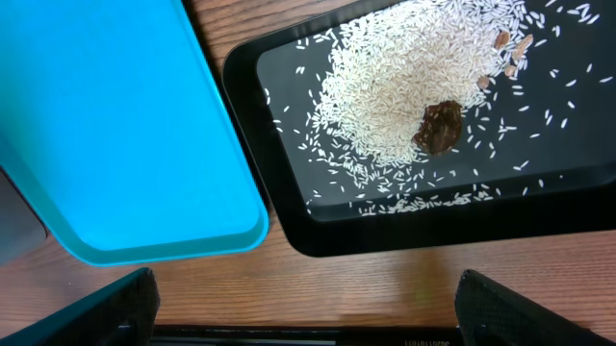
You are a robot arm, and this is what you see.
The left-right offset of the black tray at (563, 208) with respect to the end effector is 197 millimeters to the right.
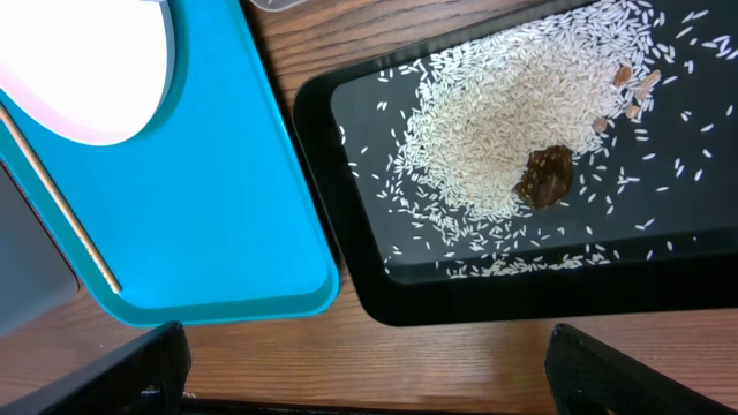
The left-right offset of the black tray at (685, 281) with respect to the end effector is 202 millimeters to the right.
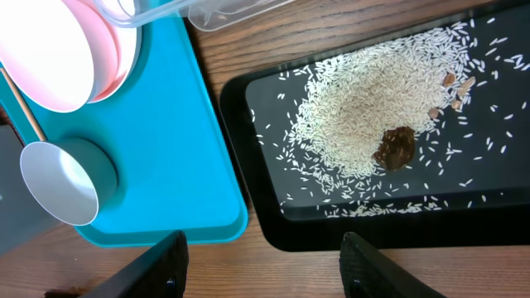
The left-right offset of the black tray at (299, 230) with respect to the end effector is 40 millimeters to the right.
